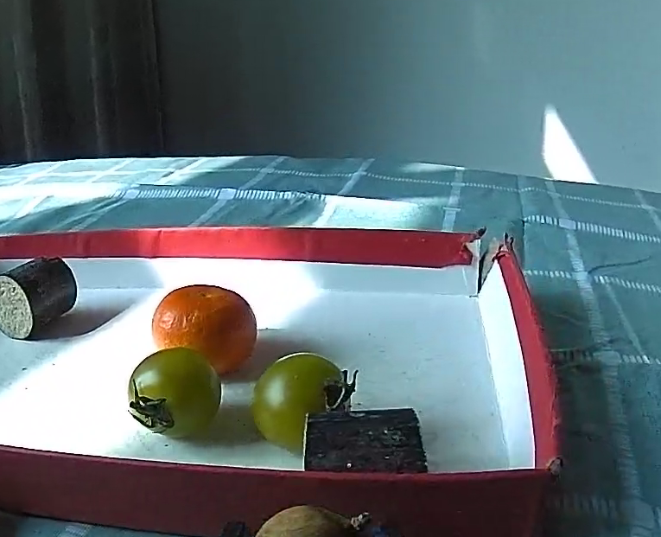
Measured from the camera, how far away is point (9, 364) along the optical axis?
0.907 ft

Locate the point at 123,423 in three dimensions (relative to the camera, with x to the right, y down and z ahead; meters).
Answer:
(-0.080, 0.058, 0.237)

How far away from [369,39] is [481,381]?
99.9cm

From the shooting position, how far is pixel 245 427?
234 millimetres

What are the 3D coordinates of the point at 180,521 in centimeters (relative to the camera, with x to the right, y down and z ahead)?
(-4.4, 7.3, 17.5)

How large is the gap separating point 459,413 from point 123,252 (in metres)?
0.208

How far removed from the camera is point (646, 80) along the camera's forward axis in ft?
3.033

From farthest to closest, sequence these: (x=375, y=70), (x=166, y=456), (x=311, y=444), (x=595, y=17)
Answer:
(x=375, y=70) > (x=595, y=17) > (x=166, y=456) > (x=311, y=444)

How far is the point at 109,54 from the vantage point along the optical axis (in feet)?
4.217

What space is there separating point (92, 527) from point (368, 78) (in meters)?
1.088

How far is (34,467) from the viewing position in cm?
17.2

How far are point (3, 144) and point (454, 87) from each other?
0.809 metres

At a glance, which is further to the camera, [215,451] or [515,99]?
[515,99]

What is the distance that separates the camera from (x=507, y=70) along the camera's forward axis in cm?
104.2

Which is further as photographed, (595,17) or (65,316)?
(595,17)

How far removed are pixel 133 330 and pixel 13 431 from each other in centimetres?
8.7

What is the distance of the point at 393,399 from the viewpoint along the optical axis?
0.828ft

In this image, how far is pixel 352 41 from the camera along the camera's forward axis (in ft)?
3.808

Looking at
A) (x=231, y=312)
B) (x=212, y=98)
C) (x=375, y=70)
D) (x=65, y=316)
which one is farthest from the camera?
(x=212, y=98)

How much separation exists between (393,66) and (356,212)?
0.740 m

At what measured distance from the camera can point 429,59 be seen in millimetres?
1102

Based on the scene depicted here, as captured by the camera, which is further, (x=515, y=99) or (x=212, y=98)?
(x=212, y=98)

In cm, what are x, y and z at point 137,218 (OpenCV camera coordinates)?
(-14.7, -4.1, 48.2)
